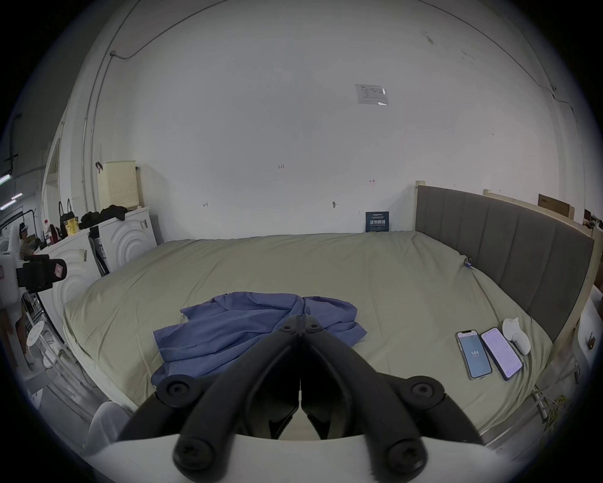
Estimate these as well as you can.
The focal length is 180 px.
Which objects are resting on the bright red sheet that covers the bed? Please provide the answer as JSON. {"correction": "The sheet covering the bed is not bright red; it is a muted green.", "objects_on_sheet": ["blue garment", "two smartphones", "small white object"]}
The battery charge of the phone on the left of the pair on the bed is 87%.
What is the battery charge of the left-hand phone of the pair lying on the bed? The battery charge of the left-hand phone is 87%.
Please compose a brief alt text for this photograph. A wide-angle view past a black gripper shows a bed with a crumpled blue garment and two phones on it.
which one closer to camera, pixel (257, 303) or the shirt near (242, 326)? The shirt near (242, 326) sits closer.
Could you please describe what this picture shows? The picture shows a fisheye view of a bed against a plain pale wall, with a padded grey headboard on the right, a blue garment and two phones on the sheet, and a black gripper in the foreground.
